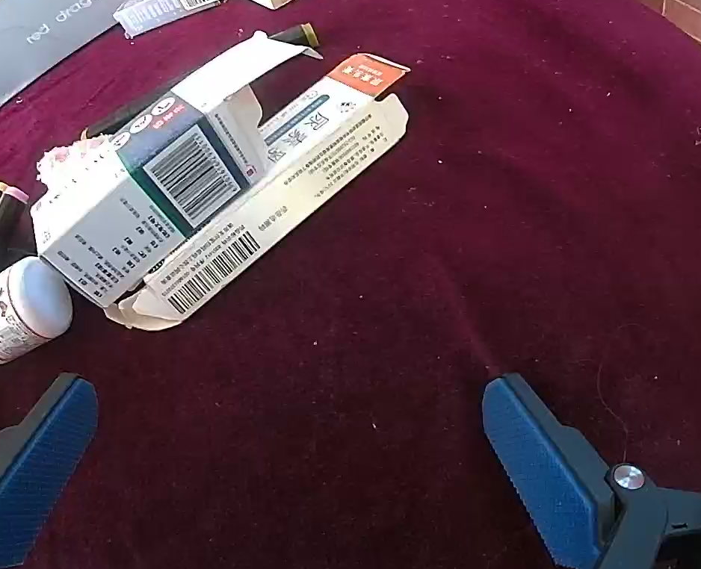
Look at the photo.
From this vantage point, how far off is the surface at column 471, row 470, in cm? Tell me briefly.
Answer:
Along the camera's viewing axis, the surface at column 471, row 470 is 11.1 cm out.
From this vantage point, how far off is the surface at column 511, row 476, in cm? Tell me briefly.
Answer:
Along the camera's viewing axis, the surface at column 511, row 476 is 9.7 cm out.
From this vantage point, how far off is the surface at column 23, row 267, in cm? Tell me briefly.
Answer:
Along the camera's viewing axis, the surface at column 23, row 267 is 14.3 cm out.
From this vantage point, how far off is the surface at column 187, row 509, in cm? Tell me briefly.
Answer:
Along the camera's viewing axis, the surface at column 187, row 509 is 12.2 cm out.
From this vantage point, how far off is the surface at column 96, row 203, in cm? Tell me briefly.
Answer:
Along the camera's viewing axis, the surface at column 96, row 203 is 12.0 cm out.
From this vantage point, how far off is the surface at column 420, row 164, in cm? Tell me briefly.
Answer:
Along the camera's viewing axis, the surface at column 420, row 164 is 16.5 cm out.
